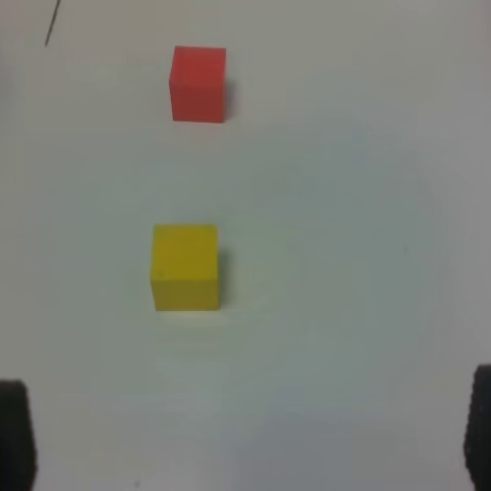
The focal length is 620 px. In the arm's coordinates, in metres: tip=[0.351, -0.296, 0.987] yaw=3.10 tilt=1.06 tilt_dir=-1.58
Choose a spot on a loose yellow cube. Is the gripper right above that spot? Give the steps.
Loose yellow cube: at (184, 265)
Where the gripper would land: below the picture
Gap right in the picture ≈ -0.027 m
Gap up in the picture ≈ 0.159 m
Picture right, in the arm's axes = (cos(yaw), sin(yaw)) = (cos(3.10), sin(3.10)) = (-0.999, 0.042)
Picture up, in the arm's axes = (-sin(yaw), cos(yaw)) = (-0.042, -0.999)
Move = gap right · picture right + gap up · picture up = -0.027 · (-0.999, 0.042) + 0.159 · (-0.042, -0.999) = (0.020, -0.160) m
Goal = tip + move = (0.351, -0.296) + (0.020, -0.160) = (0.371, -0.456) m
Length of the move = √(0.020² + (-0.160)²) = 0.161 m
Lined up (within 0.02 m)? 0.161 ≥ 0.02, so no
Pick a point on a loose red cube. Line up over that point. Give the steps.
Loose red cube: at (199, 83)
Where the gripper would land: below the picture
Gap right in the picture ≈ -0.019 m
Gap up in the picture ≈ 0.319 m
Picture right, in the arm's axes = (cos(yaw), sin(yaw)) = (cos(3.10), sin(3.10)) = (-0.999, 0.042)
Picture up, in the arm's axes = (-sin(yaw), cos(yaw)) = (-0.042, -0.999)
Move = gap right · picture right + gap up · picture up = -0.019 · (-0.999, 0.042) + 0.319 · (-0.042, -0.999) = (0.006, -0.319) m
Goal = tip + move = (0.351, -0.296) + (0.006, -0.319) = (0.357, -0.615) m
Length of the move = √(0.006² + (-0.319)²) = 0.319 m
Already lined up (within 0.02 m)? 0.319 ≥ 0.02, so no
